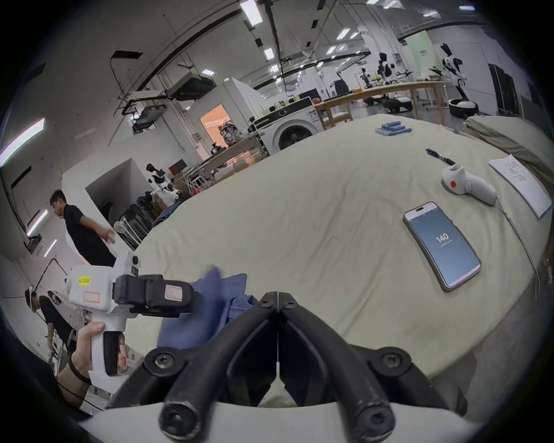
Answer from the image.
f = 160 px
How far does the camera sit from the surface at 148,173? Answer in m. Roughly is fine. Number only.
4.1
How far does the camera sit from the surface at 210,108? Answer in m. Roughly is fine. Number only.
5.1
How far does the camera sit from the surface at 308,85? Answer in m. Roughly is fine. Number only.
6.2
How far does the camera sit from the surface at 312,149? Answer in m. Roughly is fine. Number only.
0.7
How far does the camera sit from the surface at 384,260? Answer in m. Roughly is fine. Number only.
0.2
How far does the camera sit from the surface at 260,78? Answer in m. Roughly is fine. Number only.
6.2
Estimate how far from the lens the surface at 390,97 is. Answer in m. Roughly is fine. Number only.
2.5
